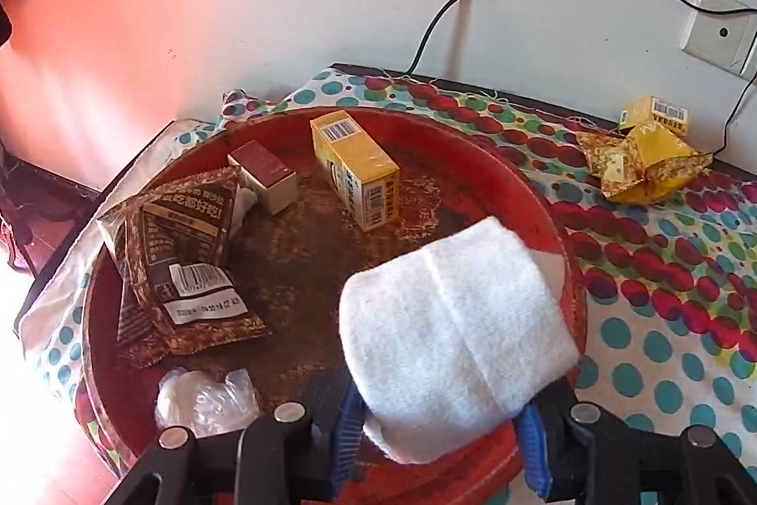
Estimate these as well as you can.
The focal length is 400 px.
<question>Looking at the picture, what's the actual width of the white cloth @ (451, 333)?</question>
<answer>2.0 inches wide.</answer>
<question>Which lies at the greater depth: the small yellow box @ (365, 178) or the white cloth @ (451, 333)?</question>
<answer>I'd go with the small yellow box.</answer>
